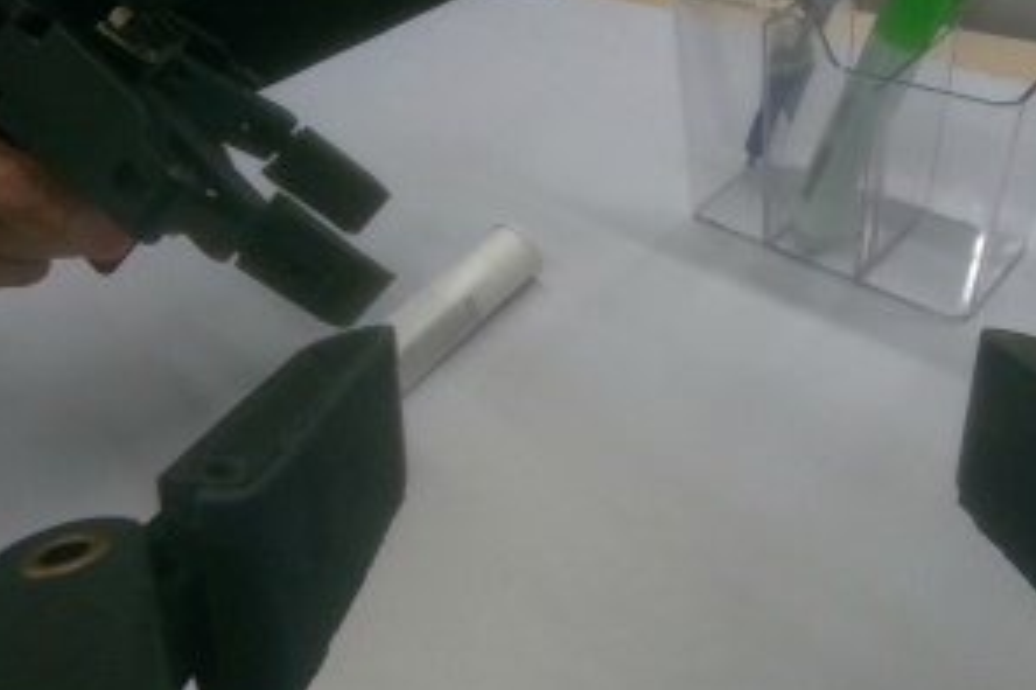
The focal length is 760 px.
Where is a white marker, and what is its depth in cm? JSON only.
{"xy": [467, 302], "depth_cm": 29.1}
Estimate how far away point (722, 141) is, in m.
0.300
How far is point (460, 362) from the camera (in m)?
0.292
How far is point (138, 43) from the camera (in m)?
0.210
